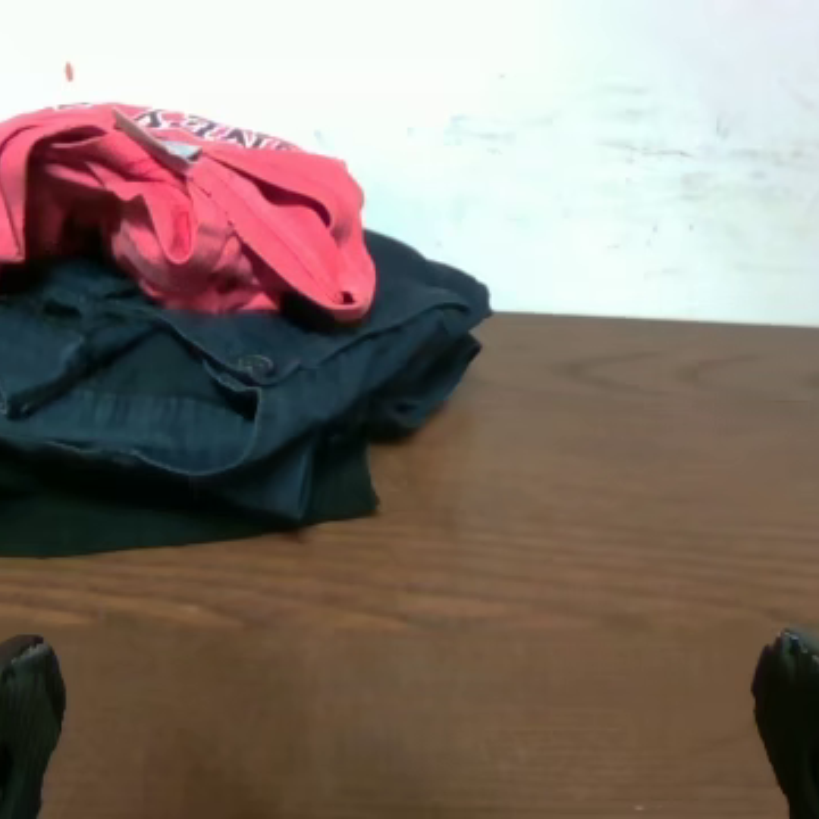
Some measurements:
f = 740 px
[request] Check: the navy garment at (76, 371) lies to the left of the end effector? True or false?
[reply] True
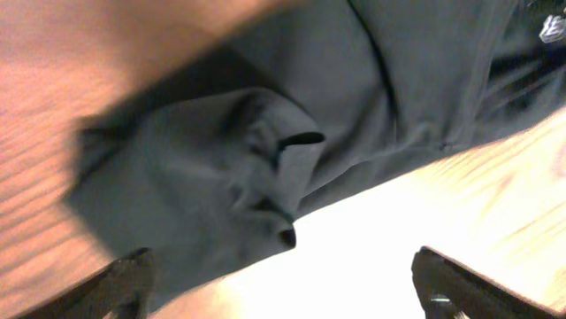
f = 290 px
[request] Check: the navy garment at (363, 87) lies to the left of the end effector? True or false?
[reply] False
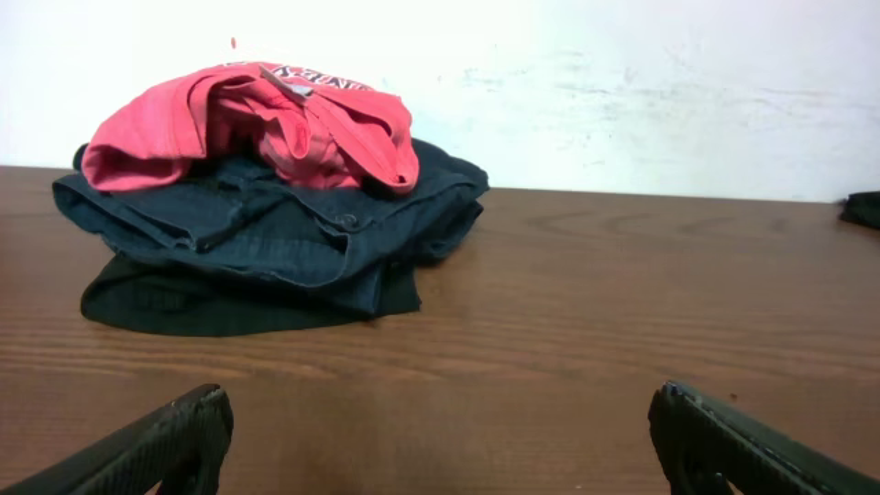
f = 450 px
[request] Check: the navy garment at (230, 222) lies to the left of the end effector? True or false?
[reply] True
